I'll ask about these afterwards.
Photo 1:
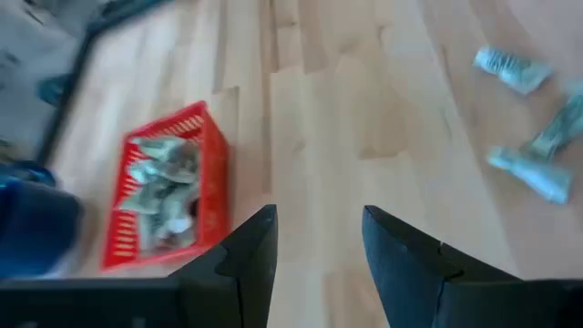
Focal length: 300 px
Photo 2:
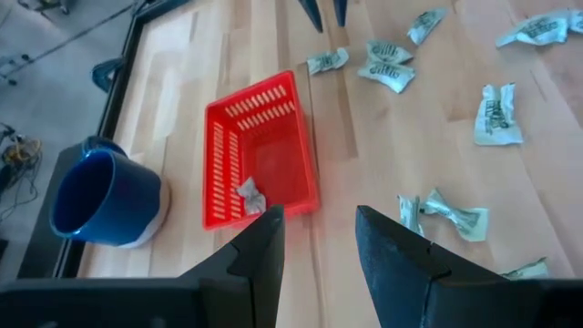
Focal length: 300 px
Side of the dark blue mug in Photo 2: left.
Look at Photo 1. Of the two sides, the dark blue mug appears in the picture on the left.
